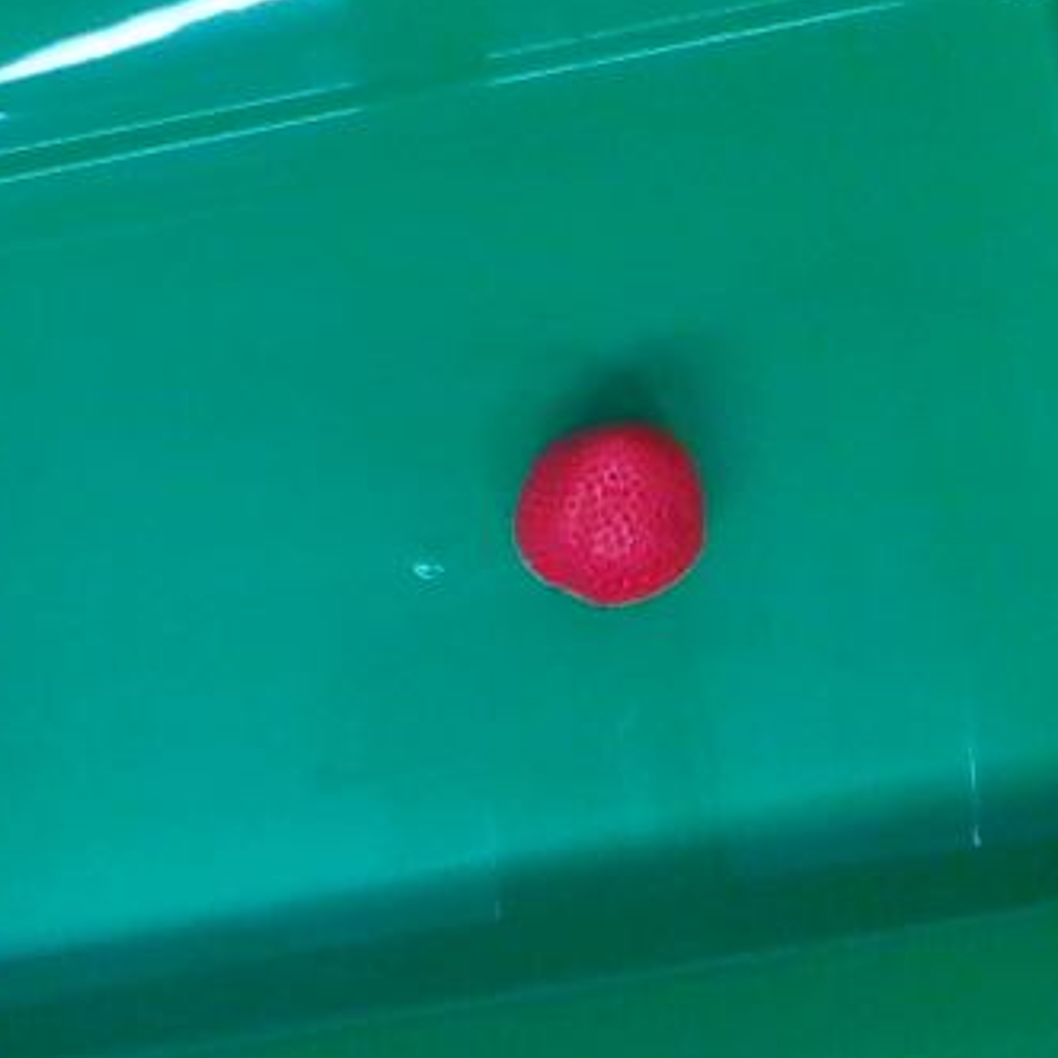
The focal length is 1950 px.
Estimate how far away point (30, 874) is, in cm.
57.5
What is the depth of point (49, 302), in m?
0.555
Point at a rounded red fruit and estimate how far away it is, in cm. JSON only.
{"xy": [612, 506], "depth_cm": 50.9}
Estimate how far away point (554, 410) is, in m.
0.552
